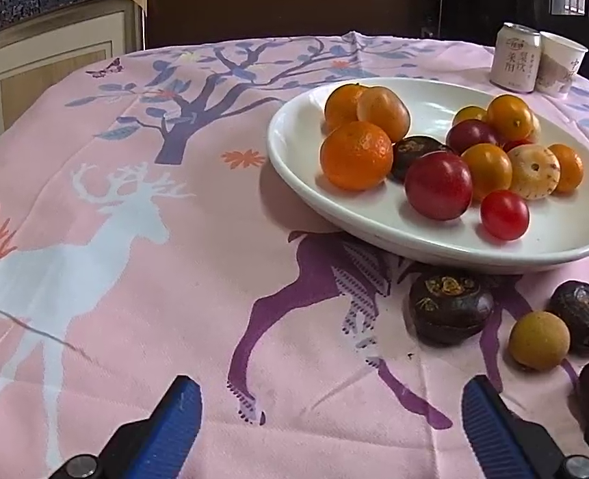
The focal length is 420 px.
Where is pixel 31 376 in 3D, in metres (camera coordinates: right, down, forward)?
(-0.126, 0.061, 0.163)

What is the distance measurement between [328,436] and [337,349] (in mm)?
44

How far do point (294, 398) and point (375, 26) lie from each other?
123.6 centimetres

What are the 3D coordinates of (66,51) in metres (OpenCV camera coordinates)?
(-0.690, -0.571, 1.040)

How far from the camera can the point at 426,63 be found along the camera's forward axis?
0.54 m

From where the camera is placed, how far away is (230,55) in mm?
565

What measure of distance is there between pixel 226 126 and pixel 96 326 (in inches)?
9.04

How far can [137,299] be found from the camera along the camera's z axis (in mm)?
204

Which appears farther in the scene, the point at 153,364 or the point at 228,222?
the point at 228,222

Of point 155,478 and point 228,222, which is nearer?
point 155,478

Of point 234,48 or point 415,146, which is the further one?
point 234,48

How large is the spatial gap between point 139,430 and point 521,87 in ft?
1.90

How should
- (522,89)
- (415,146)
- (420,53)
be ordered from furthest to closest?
(420,53)
(522,89)
(415,146)

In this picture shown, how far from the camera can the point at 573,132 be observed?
0.39m

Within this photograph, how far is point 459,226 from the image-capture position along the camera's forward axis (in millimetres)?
239

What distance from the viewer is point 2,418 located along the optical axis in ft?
0.47

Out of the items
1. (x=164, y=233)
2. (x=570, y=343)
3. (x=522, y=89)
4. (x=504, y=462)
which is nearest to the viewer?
(x=504, y=462)

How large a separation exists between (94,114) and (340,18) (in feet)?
3.12

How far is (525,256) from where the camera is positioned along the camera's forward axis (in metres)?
0.17

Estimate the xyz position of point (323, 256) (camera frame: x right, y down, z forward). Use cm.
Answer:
(1.6, 0.9, 22.6)

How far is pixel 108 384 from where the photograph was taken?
164 mm

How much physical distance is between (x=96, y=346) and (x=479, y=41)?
4.246 feet

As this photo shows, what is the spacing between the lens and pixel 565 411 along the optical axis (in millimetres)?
146
